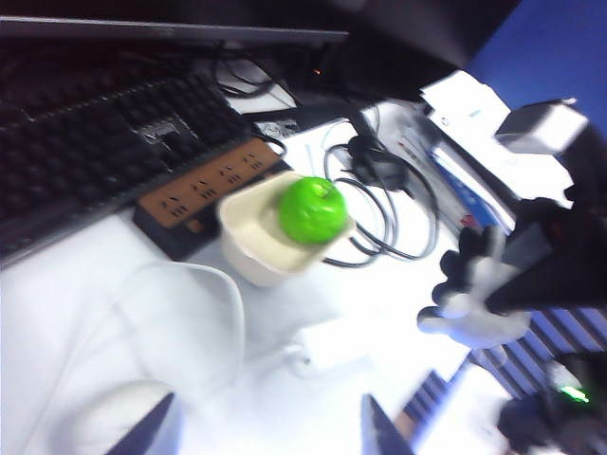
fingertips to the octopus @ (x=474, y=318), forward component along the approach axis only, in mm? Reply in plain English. 158 millimeters more.
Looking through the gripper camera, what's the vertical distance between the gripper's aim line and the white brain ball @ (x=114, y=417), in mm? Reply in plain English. Jog 173 millimeters down.
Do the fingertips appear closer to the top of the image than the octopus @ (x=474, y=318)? No.
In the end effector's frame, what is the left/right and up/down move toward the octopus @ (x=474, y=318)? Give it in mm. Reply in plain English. Shift 116 millimeters right and 112 millimeters down.
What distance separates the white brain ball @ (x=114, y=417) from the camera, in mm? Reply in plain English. Approximately 291 millimeters.
